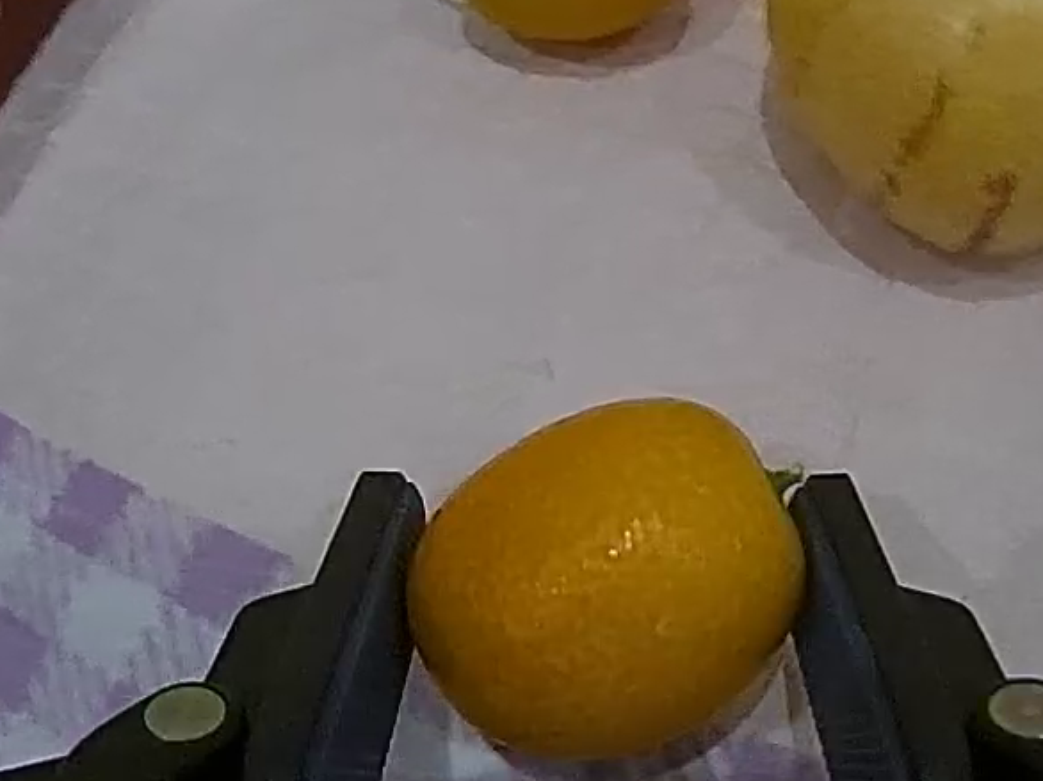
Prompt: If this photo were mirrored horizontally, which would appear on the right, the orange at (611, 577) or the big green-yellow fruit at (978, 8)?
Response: The orange.

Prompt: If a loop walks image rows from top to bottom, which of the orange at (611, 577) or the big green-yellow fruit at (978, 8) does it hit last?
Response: The orange.

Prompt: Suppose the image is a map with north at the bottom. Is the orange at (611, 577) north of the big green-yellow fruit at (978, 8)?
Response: Yes.

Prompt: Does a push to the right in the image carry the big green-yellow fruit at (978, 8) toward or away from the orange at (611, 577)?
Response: Away from.

